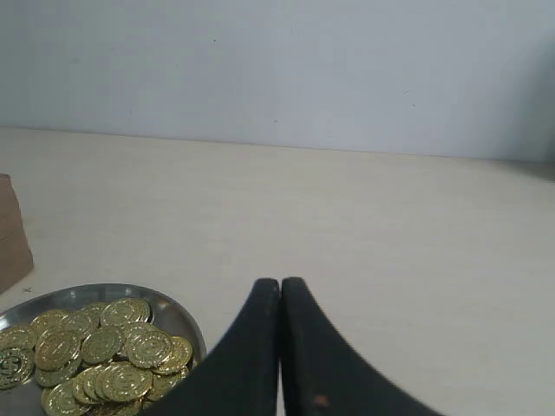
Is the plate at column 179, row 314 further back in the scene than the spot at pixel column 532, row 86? No.
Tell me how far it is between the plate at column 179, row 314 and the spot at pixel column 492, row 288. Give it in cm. I get 31.2 cm.
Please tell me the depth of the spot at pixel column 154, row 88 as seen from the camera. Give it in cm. About 72.6 cm.
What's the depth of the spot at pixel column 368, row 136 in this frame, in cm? 71.7 cm from the camera.
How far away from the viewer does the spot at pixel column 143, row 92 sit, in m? It's 0.733 m away.
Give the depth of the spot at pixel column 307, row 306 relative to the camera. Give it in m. Looks like 0.098 m.
